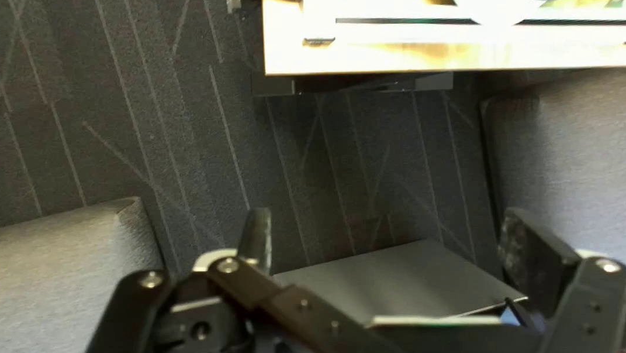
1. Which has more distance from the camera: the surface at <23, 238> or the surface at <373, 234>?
The surface at <373, 234> is more distant.
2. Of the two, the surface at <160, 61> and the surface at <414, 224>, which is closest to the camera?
The closer one is the surface at <160, 61>.
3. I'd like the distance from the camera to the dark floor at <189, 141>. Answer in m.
It's about 1.37 meters away.
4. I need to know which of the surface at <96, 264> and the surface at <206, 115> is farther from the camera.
The surface at <206, 115> is further away.
